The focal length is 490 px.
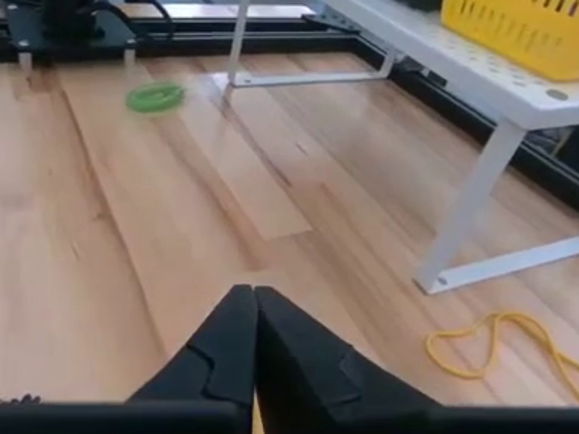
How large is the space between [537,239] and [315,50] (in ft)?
1.20

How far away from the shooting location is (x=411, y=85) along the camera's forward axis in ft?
1.98

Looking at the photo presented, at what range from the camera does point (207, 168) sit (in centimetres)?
39.2

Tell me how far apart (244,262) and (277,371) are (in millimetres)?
242

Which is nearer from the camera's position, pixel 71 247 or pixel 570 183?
pixel 71 247

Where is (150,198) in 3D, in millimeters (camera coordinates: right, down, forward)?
(-101, -13, 346)

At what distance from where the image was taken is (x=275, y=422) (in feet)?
0.27

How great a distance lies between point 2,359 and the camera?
0.732ft

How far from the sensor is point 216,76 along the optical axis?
53.2 centimetres

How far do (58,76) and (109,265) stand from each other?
0.27m

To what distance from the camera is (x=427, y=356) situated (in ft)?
0.97

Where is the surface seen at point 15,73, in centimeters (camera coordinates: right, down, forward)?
(-26.6, -14.1, 44.3)

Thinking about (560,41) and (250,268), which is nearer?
(560,41)

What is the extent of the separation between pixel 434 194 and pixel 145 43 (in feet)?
1.11

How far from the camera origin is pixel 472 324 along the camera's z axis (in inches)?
12.80

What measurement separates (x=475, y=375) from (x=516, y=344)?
45 millimetres

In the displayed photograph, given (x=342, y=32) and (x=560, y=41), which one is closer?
(x=560, y=41)

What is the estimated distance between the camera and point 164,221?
0.33 m

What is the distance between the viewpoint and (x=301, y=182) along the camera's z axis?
0.41 metres

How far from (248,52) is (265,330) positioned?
565 mm

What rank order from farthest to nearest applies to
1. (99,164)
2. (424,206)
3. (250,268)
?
(424,206), (99,164), (250,268)

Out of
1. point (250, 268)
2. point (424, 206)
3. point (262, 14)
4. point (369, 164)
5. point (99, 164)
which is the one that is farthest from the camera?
point (262, 14)

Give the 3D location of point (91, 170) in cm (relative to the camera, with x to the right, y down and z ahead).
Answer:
(-15.0, -3.6, 35.5)
